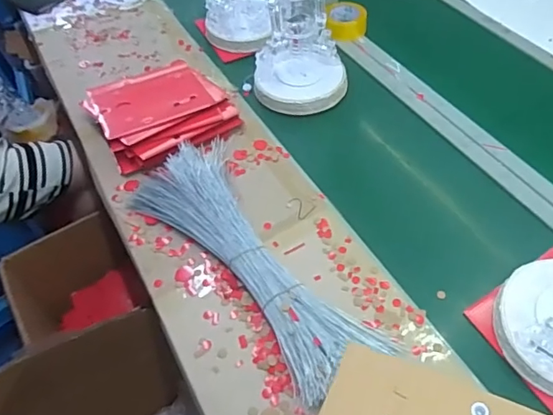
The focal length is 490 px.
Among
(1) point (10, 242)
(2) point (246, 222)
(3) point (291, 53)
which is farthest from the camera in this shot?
(1) point (10, 242)

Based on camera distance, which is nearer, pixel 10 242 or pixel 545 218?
pixel 545 218

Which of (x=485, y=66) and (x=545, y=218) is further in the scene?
(x=485, y=66)

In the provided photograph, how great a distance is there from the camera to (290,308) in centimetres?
74.4

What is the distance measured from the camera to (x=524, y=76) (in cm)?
116.4

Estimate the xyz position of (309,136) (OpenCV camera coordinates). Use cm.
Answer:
(8.3, -17.3, 116.2)

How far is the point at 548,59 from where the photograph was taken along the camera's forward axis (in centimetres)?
112.2

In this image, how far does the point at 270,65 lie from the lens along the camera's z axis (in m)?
1.10

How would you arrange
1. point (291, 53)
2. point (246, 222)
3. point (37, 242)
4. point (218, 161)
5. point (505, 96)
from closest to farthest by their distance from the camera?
point (246, 222), point (218, 161), point (291, 53), point (505, 96), point (37, 242)

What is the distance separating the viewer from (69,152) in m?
1.36

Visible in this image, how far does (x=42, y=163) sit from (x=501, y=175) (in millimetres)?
1095

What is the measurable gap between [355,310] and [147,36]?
93.4 centimetres

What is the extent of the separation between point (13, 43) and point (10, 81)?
0.31 metres

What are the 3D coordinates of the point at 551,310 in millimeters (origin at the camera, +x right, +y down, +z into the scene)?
(418, 158, 694)

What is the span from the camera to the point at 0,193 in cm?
128.7

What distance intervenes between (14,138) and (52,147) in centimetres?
23.9

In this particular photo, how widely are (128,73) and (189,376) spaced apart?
30.70 inches

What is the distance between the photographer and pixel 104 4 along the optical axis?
1447 mm

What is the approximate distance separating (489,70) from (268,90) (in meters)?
0.61

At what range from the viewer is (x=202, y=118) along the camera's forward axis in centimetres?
103.5

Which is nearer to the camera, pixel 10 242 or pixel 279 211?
pixel 279 211

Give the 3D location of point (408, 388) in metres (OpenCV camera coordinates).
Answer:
(0.100, 0.135, 0.361)

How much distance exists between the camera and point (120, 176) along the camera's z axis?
40.10 inches
